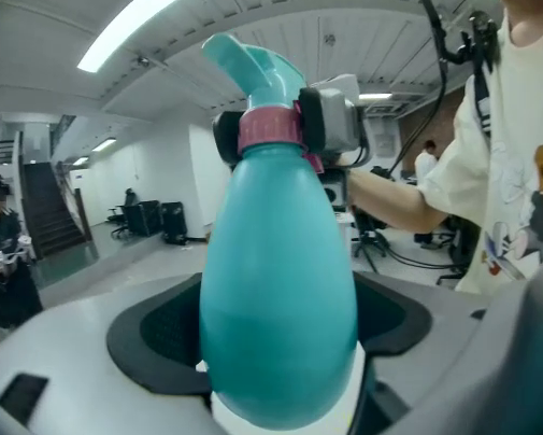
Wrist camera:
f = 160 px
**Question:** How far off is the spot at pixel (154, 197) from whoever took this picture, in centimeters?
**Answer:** 338.7 centimeters

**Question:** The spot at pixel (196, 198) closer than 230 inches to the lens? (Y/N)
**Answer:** Y

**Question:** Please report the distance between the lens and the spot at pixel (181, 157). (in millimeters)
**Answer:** 2918 millimeters

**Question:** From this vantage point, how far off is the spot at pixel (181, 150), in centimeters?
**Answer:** 286.5 centimeters

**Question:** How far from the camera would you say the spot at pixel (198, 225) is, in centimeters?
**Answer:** 329.0 centimeters

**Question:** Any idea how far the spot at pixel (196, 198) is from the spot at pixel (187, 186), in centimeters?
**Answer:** 31.1 centimeters

